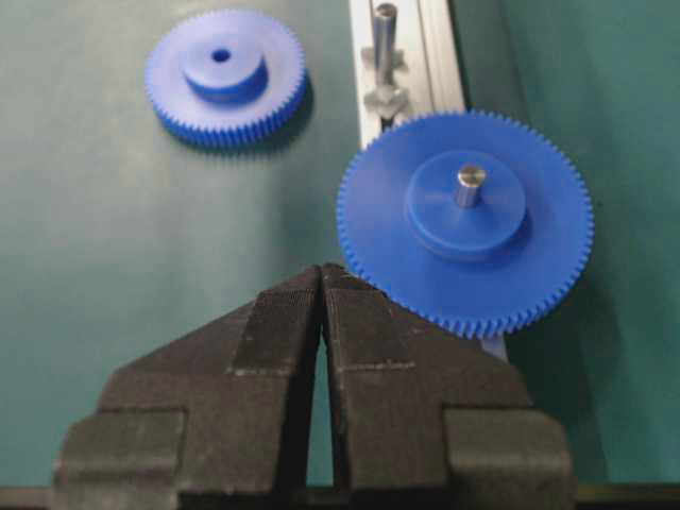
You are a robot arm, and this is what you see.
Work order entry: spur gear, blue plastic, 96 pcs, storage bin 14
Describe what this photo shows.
Two blue toothed wheels are seen from above, with the dark jaws of a gripper reaching in from the bottom. The larger wheel sits on a metal shaft over a silver rail, which also holds an upright metal pin. The smaller wheel lies by itself at the upper left.
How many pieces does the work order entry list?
96 pcs
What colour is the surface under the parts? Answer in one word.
Green
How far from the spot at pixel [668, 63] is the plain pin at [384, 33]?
7.7 inches.
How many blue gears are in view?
Two
